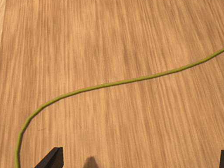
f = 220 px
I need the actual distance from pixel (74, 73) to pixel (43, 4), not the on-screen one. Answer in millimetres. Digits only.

103

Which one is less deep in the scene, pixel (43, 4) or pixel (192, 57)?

pixel (192, 57)

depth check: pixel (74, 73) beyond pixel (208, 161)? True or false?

true

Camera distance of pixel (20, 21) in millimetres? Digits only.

250

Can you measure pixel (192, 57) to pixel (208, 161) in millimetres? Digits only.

95

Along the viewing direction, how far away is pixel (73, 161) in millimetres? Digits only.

183

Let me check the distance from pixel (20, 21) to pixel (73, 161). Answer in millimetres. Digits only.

166

